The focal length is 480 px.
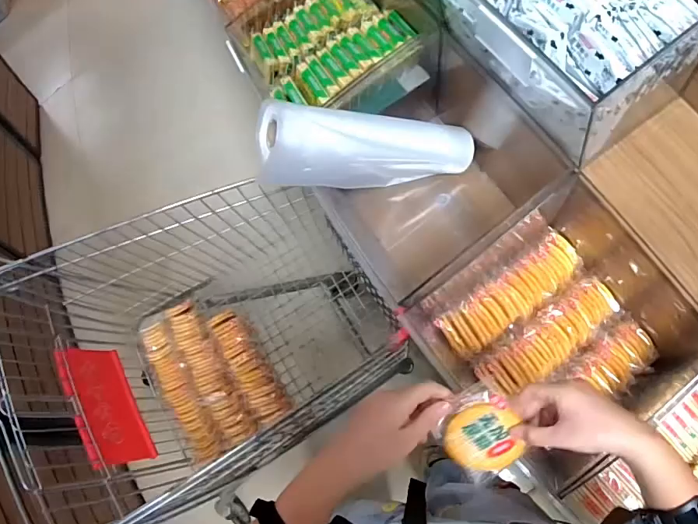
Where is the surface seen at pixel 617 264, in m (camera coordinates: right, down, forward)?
(0.408, 0.013, 0.654)

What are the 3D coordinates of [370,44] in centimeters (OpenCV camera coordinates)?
(2.2, -35.2, 73.3)

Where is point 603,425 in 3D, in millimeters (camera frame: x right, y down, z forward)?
(190, 138, 326)

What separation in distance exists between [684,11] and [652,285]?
0.419 metres

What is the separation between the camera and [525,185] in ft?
2.556

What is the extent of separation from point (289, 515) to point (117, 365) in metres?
0.651

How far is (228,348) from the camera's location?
926 millimetres

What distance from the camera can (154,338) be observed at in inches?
38.41

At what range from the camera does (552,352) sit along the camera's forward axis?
2.096ft

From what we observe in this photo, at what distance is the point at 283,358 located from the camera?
96.5cm

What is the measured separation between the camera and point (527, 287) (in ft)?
2.209

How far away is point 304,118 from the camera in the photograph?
1.920ft

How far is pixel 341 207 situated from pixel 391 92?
0.208 metres

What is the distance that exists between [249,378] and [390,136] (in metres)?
0.529

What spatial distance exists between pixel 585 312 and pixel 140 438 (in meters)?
0.809

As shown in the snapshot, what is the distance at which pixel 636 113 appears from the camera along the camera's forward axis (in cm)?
55.8

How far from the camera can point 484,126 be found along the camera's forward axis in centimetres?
76.7
